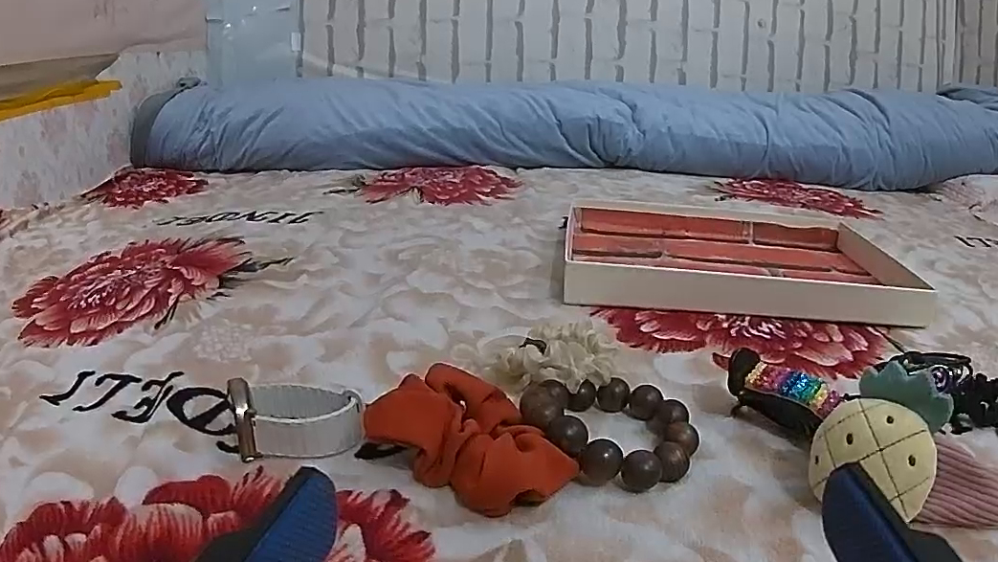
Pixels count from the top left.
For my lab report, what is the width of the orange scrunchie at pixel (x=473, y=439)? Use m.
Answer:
0.083
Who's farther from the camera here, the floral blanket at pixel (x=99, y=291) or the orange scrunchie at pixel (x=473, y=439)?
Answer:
floral blanket
